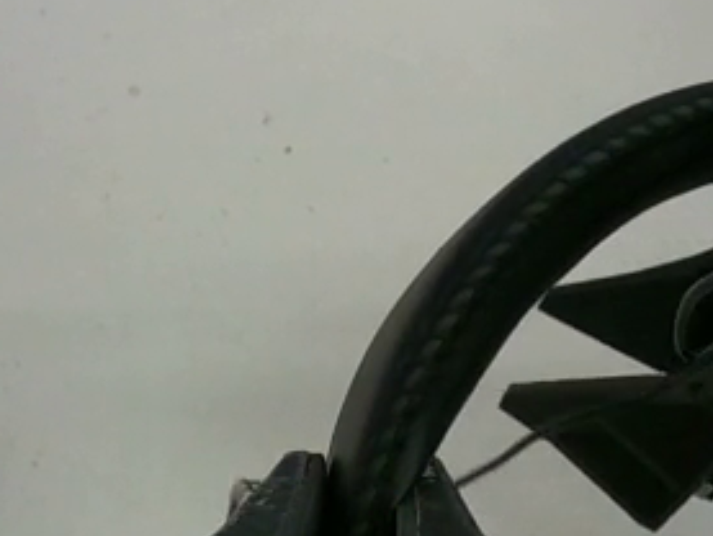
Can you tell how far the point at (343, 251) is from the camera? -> Approx. 679 millimeters.
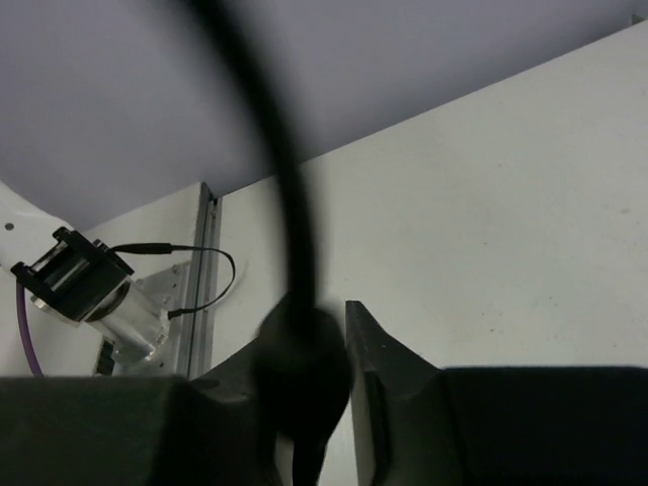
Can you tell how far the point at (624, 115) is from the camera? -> Approx. 461 millimeters.
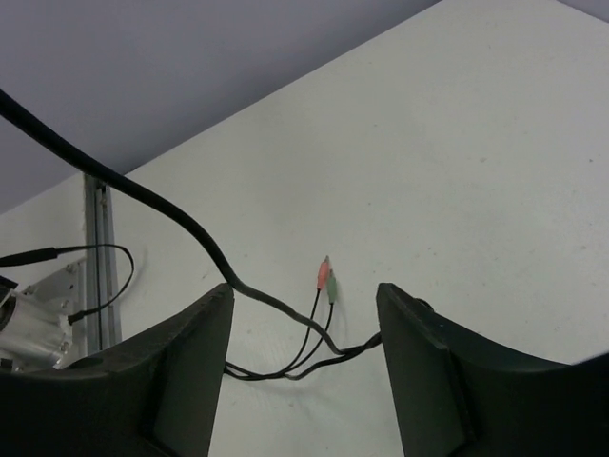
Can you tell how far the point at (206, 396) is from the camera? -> Approx. 108 millimeters.
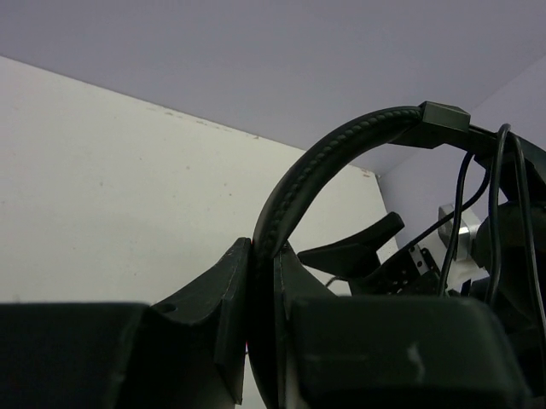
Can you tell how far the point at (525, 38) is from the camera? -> Approx. 720 millimeters.
